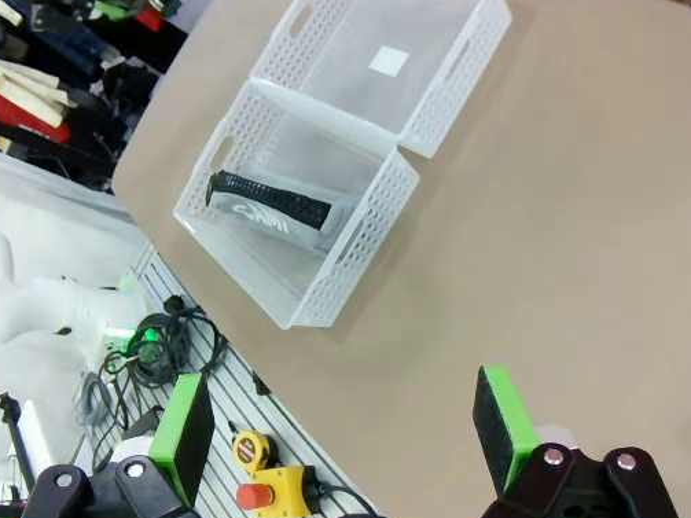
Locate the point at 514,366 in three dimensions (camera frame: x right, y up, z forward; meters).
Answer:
(0.149, -0.095, 0.417)

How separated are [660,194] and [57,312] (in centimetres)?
94.7

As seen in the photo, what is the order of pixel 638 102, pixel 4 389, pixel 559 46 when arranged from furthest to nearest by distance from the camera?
pixel 4 389 → pixel 559 46 → pixel 638 102

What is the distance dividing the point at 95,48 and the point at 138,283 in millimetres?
1133

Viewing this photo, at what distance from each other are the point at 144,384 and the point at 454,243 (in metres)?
0.697

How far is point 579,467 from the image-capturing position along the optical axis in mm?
94

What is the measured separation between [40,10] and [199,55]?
0.495 m

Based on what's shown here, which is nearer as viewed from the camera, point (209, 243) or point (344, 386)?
point (344, 386)

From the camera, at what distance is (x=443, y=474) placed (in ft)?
1.402

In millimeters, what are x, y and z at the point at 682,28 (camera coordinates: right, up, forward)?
(337, 225, 377)

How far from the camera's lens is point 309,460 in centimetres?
68.6

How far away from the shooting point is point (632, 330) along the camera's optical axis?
14.27 inches

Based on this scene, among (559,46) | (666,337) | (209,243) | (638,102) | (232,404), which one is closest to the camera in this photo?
(666,337)

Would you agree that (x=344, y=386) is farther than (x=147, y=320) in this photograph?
No

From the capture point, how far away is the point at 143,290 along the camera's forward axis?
1.032 meters

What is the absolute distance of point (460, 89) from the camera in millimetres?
495

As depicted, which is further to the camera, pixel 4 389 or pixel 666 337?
pixel 4 389

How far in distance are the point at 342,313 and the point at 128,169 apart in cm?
64.1

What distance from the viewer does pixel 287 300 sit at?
55.8 cm

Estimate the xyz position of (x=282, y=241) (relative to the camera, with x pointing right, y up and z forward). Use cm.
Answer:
(-7.9, 2.2, 62.3)

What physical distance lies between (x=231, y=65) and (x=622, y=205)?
676 millimetres

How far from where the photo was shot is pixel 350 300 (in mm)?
538

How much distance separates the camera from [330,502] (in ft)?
2.102
